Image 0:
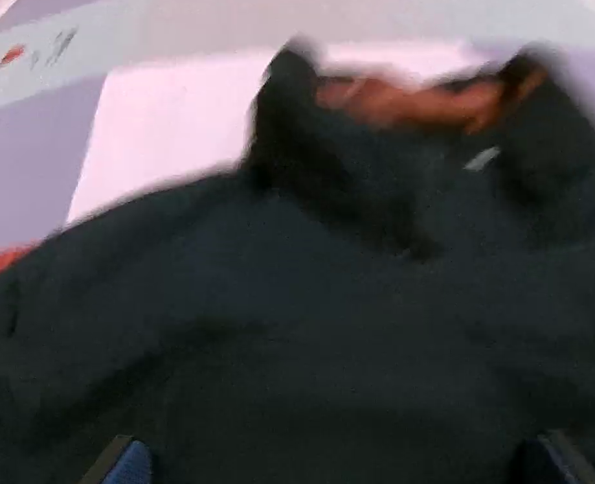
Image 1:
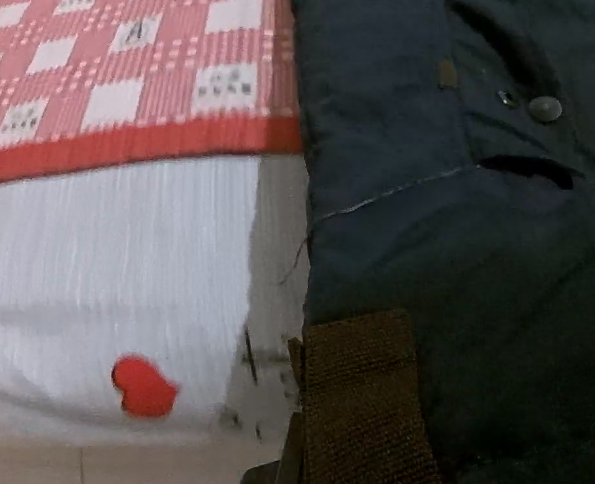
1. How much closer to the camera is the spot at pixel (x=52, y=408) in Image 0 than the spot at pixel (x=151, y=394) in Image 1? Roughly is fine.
9 cm
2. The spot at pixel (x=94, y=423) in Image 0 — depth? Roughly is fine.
11 cm
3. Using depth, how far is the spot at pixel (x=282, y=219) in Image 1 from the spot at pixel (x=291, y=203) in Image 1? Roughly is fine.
1 cm
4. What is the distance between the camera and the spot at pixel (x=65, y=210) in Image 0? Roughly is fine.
20 cm
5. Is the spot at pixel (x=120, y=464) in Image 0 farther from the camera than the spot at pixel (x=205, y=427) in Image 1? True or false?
false
